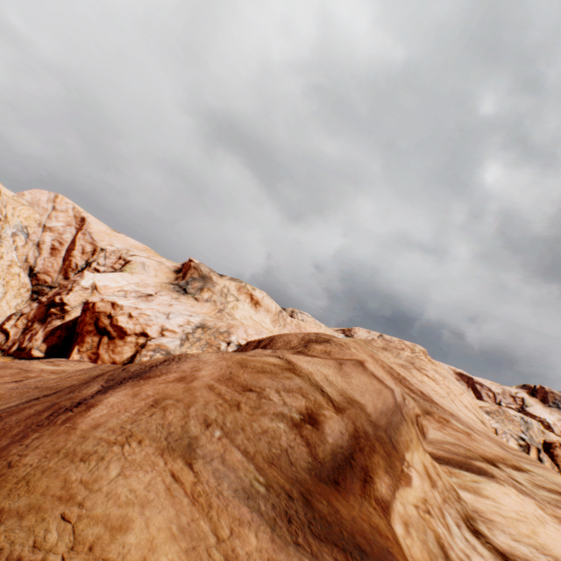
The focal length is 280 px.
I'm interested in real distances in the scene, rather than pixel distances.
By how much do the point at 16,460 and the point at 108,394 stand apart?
127 centimetres

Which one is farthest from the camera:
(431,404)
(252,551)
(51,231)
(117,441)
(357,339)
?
(51,231)

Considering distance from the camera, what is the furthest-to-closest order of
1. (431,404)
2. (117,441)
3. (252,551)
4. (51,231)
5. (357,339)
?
(51,231) → (357,339) → (431,404) → (117,441) → (252,551)

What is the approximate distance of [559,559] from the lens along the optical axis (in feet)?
11.0

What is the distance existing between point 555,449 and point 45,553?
58.6 meters

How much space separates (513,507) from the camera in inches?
159

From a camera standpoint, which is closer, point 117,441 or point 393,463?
point 117,441

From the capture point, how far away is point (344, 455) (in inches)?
135

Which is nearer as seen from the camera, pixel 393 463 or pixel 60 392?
pixel 393 463

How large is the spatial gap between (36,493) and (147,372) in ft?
8.21

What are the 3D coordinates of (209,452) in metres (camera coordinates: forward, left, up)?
(2.74, 0.70, -1.68)

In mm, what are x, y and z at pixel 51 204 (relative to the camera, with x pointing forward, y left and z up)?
(38906, 31794, 10517)

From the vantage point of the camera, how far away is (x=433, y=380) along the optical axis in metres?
10.5

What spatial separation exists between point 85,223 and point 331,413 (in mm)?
44195

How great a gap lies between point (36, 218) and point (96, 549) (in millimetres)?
48233

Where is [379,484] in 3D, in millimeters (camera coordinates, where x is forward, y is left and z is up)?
(3383, -1189, -2458)

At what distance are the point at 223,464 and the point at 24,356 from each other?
29.2m

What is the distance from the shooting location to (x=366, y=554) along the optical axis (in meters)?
2.37

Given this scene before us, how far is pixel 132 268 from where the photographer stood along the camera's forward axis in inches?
1355

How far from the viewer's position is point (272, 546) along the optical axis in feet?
6.62

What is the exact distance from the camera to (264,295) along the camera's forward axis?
1607 inches

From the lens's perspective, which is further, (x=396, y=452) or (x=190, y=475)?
(x=396, y=452)

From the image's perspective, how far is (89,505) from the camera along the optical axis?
5.40ft
